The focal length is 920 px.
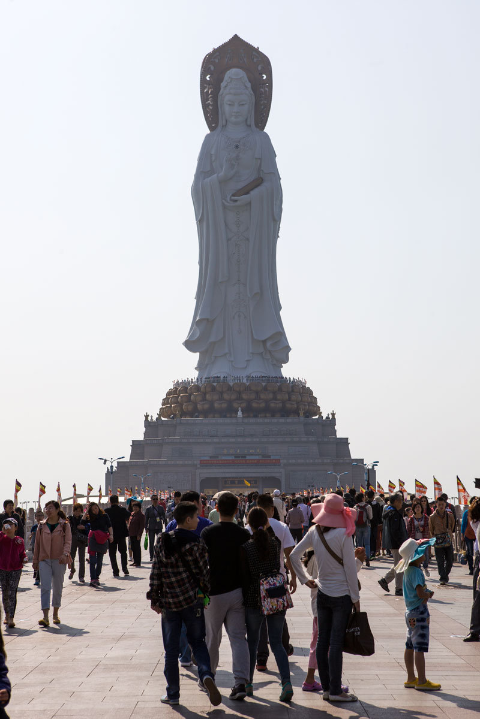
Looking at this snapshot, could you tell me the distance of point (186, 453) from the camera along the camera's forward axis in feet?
138

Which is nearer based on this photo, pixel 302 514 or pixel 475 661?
pixel 475 661

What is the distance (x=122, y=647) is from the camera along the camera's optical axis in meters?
7.92

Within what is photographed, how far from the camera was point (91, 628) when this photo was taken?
9039 mm

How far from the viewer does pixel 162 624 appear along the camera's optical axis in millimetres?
6188

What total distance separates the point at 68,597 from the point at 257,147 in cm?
3551

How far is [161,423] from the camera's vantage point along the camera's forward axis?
44.9 metres

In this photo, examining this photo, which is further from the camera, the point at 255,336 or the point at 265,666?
the point at 255,336

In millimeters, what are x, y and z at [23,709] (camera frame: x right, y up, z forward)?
(-1349, -2187, 5719)

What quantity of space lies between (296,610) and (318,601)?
166 inches

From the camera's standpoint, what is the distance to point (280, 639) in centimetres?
619

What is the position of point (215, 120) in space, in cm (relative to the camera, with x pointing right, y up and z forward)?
(-127, 1222, 4688)

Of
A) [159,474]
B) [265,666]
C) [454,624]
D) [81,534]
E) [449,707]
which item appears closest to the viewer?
[449,707]

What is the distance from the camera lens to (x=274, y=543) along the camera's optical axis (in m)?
6.34

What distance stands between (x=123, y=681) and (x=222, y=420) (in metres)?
36.2

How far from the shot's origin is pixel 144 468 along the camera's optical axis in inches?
1618

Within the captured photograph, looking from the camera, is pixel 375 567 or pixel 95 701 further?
pixel 375 567

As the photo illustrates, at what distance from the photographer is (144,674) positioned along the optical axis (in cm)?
680

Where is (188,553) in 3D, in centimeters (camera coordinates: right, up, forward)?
(-34, -127, 602)

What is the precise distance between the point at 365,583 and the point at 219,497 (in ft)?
22.3

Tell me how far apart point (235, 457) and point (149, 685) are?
34872mm

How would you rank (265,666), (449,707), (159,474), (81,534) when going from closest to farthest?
(449,707), (265,666), (81,534), (159,474)

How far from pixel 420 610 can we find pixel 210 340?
126ft
